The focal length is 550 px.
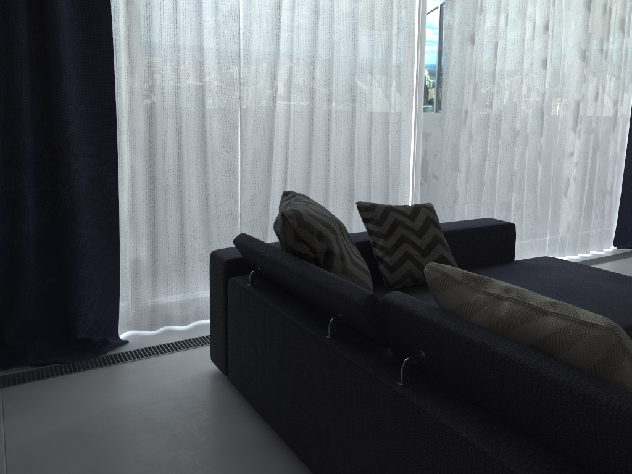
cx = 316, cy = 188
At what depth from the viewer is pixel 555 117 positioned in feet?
12.7

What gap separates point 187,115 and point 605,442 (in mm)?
2163

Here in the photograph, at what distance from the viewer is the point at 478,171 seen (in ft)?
11.6

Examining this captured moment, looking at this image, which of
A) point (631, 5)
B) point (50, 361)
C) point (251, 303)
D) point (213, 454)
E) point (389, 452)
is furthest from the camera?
point (631, 5)

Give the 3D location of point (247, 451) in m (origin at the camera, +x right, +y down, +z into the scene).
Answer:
(-0.21, 0.82, 1.69)

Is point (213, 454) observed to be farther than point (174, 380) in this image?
No

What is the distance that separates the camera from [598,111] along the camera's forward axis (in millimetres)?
4129

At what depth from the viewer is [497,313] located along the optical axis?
43.4 inches

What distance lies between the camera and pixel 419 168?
3448mm

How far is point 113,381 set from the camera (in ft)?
6.95

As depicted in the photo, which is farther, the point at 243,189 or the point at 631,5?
the point at 631,5

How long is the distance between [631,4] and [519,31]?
1.30m

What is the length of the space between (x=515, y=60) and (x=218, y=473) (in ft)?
9.99

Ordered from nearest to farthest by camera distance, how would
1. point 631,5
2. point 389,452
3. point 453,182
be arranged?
point 389,452
point 453,182
point 631,5

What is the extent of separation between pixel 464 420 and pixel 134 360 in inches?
64.6

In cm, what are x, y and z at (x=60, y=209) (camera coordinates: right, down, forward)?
(-106, 9, 227)

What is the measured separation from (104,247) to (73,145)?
46 centimetres

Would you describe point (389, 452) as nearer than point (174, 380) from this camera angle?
Yes

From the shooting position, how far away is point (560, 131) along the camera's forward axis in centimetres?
397

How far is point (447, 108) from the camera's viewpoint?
3.34m

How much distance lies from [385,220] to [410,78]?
3.95 feet

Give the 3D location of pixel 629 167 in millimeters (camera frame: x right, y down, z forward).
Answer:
(2540, -168, 4412)

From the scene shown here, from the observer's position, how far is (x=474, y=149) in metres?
3.53
